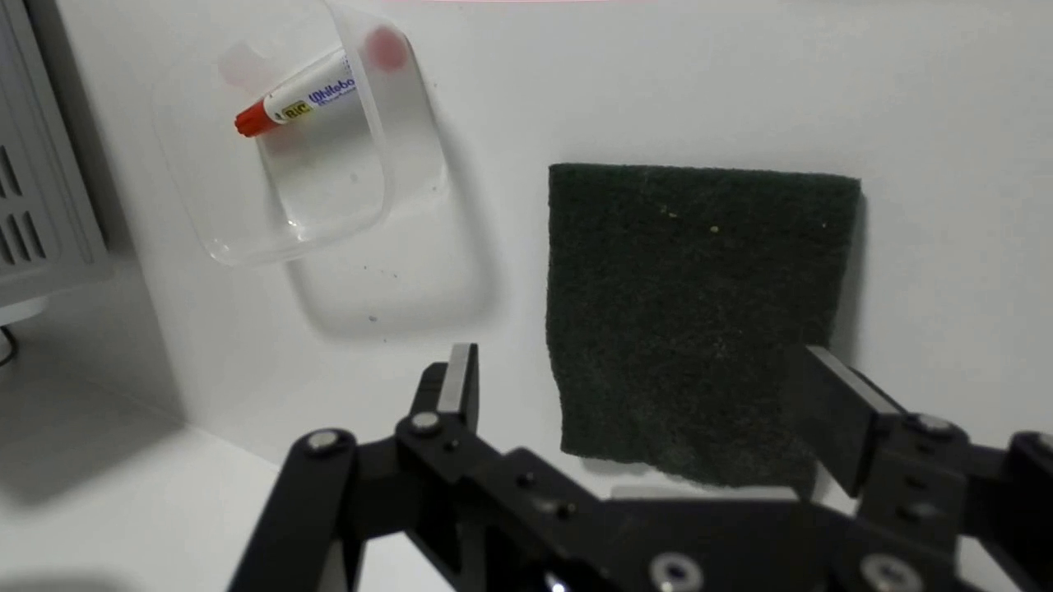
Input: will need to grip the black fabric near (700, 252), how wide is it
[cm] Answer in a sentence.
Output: Edge to edge, the black fabric near (700, 252) spans 11.9 cm.
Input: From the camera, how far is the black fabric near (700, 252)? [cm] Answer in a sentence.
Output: Relative to the camera, the black fabric near (700, 252) sits at a depth of 23.7 cm.
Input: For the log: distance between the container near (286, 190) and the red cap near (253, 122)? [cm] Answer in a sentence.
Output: The red cap near (253, 122) lies at a distance from the container near (286, 190) of about 4.6 cm.
